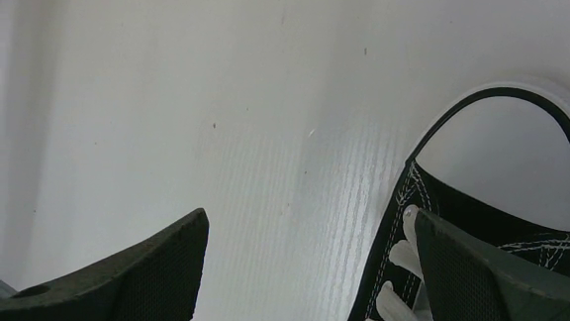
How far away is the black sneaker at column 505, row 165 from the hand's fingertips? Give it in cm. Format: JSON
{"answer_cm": 8.0}
